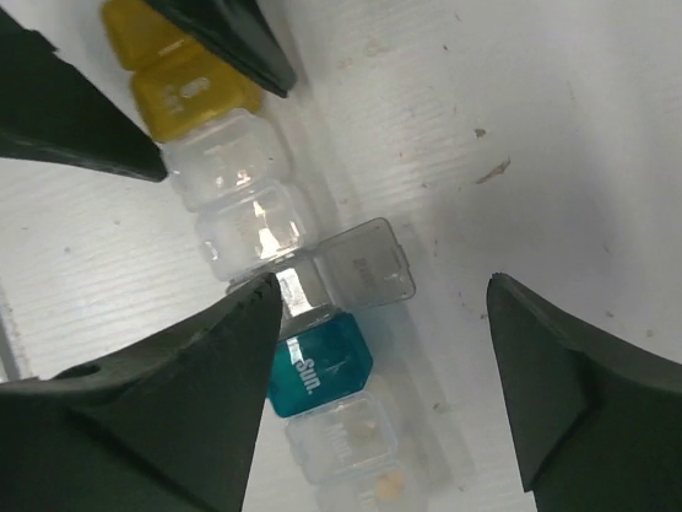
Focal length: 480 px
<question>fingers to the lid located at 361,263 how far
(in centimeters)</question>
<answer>Around 2.6 centimeters to the lid located at 361,263.</answer>
